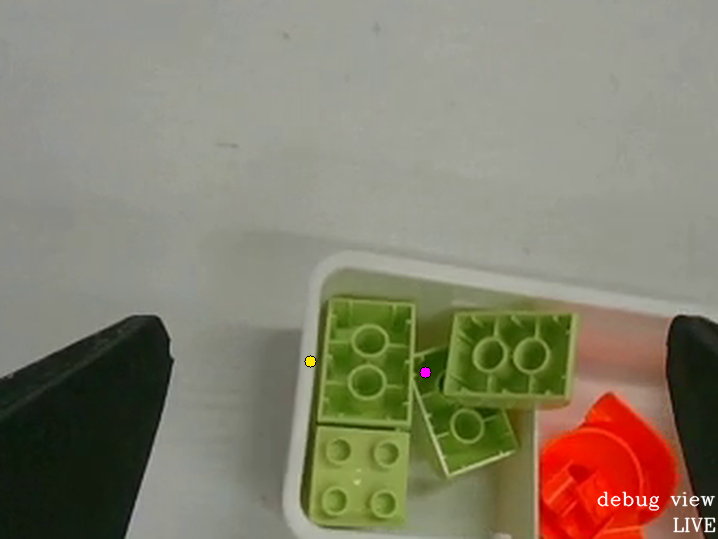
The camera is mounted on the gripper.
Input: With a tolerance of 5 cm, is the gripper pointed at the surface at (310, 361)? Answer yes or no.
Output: no
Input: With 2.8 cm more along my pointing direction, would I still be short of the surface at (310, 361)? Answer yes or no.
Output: yes
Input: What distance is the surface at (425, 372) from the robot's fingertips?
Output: 17.8 cm
